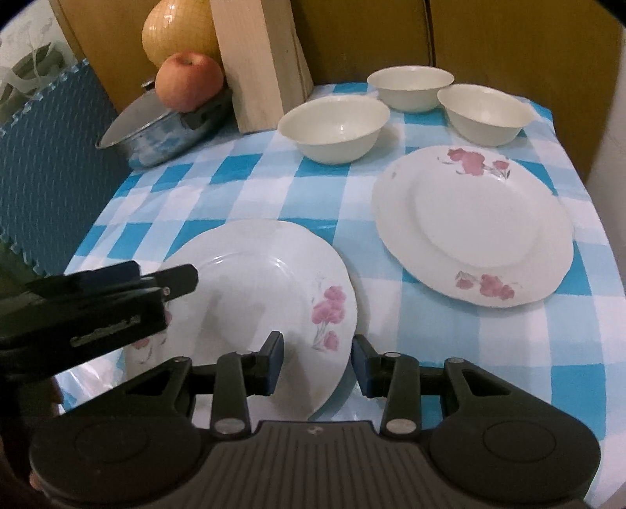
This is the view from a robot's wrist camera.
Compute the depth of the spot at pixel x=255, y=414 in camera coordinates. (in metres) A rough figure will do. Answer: I'd say 0.13 metres.
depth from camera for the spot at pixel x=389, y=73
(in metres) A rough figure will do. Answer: That's 0.33 metres.
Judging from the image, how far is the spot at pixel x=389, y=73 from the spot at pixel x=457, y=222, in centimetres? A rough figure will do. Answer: My estimate is 27 centimetres.
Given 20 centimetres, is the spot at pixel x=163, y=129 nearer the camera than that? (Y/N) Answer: N
